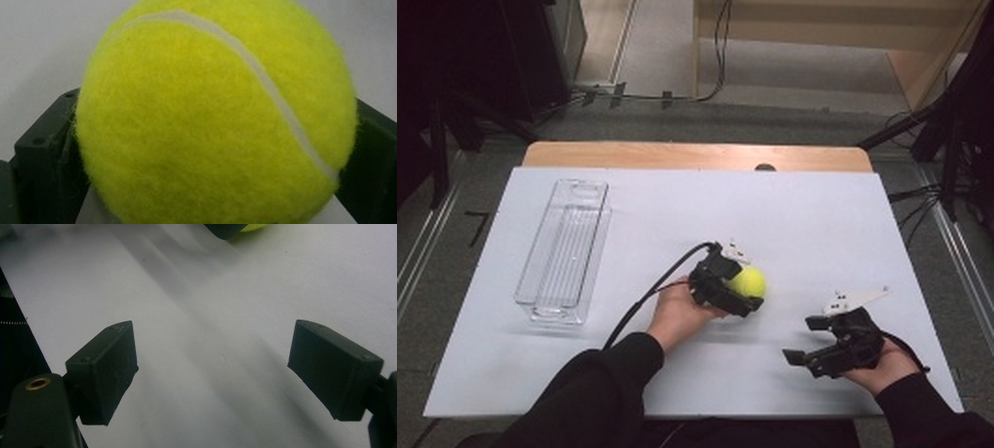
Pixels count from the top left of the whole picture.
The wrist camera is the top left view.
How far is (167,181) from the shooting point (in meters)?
0.047

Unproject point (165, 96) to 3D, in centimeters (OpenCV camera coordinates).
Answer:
(-0.5, -0.2, 4.6)

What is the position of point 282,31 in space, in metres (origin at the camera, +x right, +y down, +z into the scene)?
(0.013, -0.013, 0.051)

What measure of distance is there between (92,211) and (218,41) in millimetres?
72

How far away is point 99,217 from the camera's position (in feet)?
0.315

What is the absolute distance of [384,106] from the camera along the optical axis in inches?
5.60

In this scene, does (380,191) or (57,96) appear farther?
(57,96)

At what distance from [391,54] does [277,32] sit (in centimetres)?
13.2

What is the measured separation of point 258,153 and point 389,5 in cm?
16.2

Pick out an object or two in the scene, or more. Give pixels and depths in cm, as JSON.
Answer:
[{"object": "tennis ball", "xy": [211, 118], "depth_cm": 4.5}]

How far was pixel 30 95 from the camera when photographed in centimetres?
10.6

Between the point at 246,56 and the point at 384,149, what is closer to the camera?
the point at 246,56

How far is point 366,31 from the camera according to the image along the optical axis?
0.157 m

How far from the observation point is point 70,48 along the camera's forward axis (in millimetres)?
116

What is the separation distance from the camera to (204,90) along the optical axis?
0.148 ft

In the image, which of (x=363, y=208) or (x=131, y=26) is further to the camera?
(x=363, y=208)

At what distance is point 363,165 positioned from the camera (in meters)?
0.082

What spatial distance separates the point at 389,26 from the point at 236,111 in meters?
0.152
